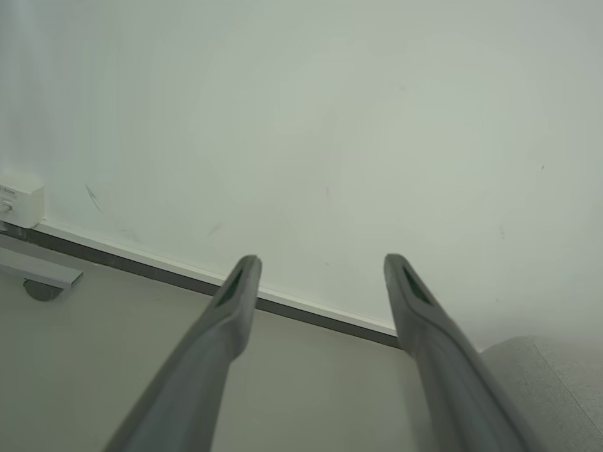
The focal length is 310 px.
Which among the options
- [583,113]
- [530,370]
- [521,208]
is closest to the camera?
[530,370]

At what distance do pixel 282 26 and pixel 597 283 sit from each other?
0.993 m

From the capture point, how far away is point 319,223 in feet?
2.279

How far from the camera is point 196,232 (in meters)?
0.711

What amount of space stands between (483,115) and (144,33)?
633 mm

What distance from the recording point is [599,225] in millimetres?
679

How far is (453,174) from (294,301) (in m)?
0.481

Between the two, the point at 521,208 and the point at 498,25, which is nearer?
the point at 498,25

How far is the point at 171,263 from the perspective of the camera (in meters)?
0.743

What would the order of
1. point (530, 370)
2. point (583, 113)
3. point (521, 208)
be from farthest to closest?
point (521, 208) → point (583, 113) → point (530, 370)

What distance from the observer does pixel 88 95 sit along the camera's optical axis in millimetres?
581

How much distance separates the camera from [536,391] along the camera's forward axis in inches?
18.53

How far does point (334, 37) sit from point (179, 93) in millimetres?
296

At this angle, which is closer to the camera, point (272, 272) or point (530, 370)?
point (530, 370)

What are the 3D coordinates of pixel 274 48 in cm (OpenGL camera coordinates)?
(-4.5, 30.8, -54.2)

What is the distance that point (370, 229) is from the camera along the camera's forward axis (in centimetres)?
70.0

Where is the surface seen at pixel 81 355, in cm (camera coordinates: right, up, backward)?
(-40.5, -23.8, -55.9)

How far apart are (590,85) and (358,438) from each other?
2.744ft

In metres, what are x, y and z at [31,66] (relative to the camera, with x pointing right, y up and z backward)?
(-0.488, 0.290, -0.560)

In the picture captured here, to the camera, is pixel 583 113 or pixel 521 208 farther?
pixel 521 208

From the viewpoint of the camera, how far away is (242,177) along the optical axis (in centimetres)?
64.9

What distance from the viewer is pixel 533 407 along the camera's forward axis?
0.458 meters

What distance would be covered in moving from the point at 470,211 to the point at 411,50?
361 mm
